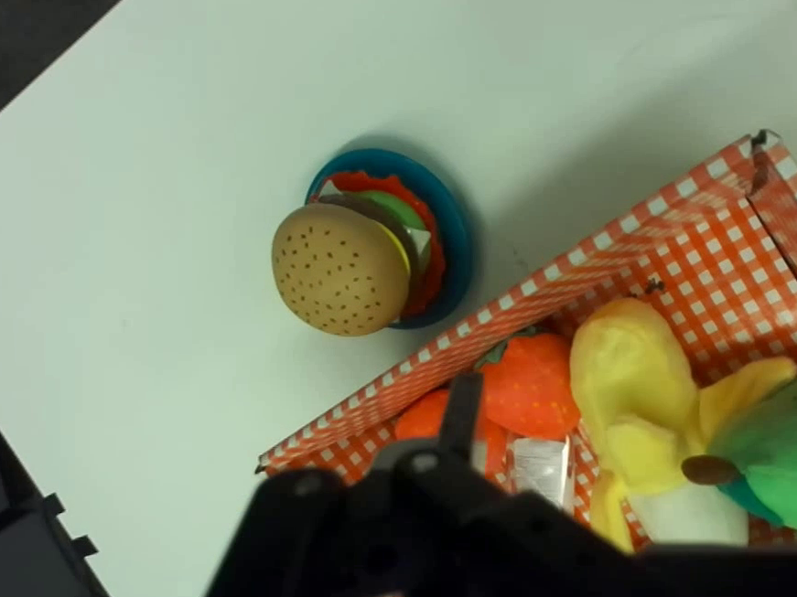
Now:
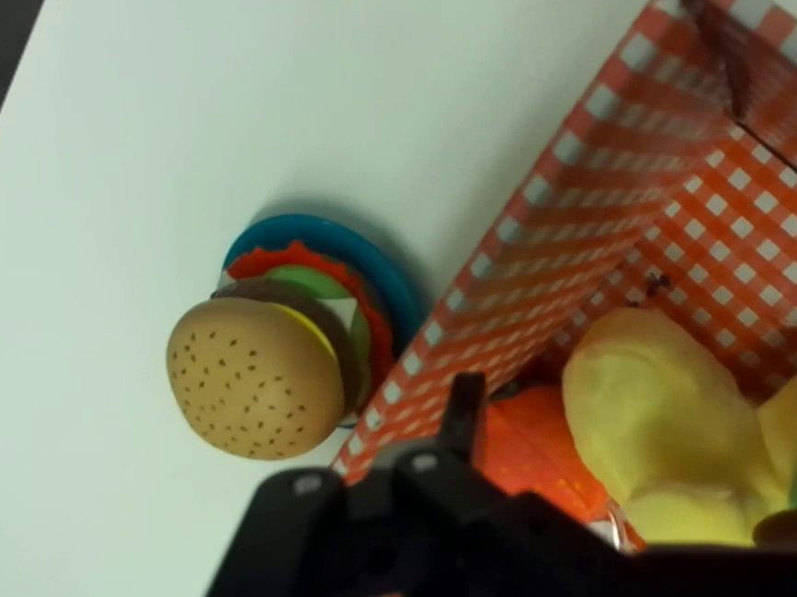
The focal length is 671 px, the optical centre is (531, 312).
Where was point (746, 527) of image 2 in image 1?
[677, 461]
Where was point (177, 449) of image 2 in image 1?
[212, 301]
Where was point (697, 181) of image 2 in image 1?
[706, 225]
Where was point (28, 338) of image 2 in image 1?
[100, 171]
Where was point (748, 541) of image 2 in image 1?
[679, 472]
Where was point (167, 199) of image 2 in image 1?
[279, 101]
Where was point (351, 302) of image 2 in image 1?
[427, 234]
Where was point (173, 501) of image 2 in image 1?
[192, 342]
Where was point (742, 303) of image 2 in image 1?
[709, 317]
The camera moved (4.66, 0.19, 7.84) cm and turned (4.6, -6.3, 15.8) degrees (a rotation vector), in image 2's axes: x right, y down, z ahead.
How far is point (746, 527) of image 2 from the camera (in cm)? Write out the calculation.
Match in image 1: (677, 461)
Lens distortion: small
Corrected for the turn = (677, 461) rotated by (-4.6, 6.3, -15.8) degrees = (804, 465)
Disparity in y = 465 - 527 = -62 px
Pixels from centre = 465 - 312 = 153 px
Depth = (focal length * move down - pixels from centre * move ahead) / disparity = (671 * 0.19 - 153 * 7.84) / (-62) = (127.49 - 1199.52) / (-62) = -1072.03 / (-62) = 17.3 cm
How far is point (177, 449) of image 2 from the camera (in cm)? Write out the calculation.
Match in image 1: (212, 301)
Lens distortion: small
Corrected for the turn = (212, 301) rotated by (-4.6, 6.3, -15.8) degrees = (311, 428)
Disparity in x = 311 - 177 = 134 px
Pixels from centre = 311 - 531 = -220 px
Depth = (focal length * move right - pixels from centre * move ahead) / disparity = (671 * 4.66 - (-220) * 7.84) / 134 = (3126.86 - (-1724.8)) / 134 = 4851.66 / 134 = 36.2 cm
